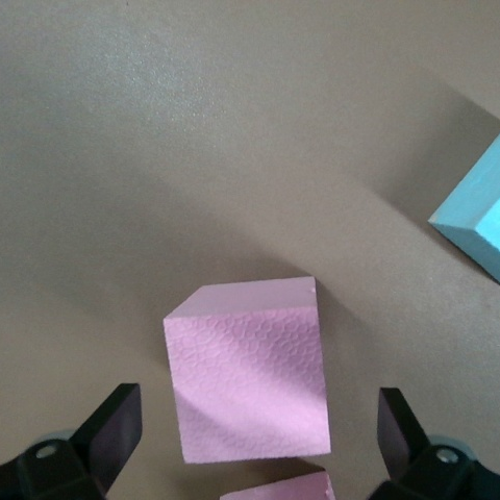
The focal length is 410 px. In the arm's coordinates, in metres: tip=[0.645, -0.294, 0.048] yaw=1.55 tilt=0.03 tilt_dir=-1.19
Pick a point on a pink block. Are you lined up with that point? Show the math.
Pink block: pixel (244, 346)
Spot straight below the gripper: (260, 407)
Gap right in the picture ≈ -0.005 m
Gap up in the picture ≈ 0.028 m
Picture right, in the arm's axes = (cos(yaw), sin(yaw)) = (cos(1.55), sin(1.55)) = (0.021, 1.000)
Picture up, in the arm's axes = (-sin(yaw), cos(yaw)) = (-1.000, 0.021)
Move = gap right × picture right + gap up × picture up = -0.005 × (0.021, 1.000) + 0.028 × (-1.000, 0.021) = (-0.028, -0.004) m
New position = tip + move = (0.645, -0.294) + (-0.028, -0.004) = (0.617, -0.298) m
Length of the move = √((-0.028)² + (-0.004)²) = 0.028 m
Lined up (within 0.02 m)? 0.028 ≥ 0.02, so no
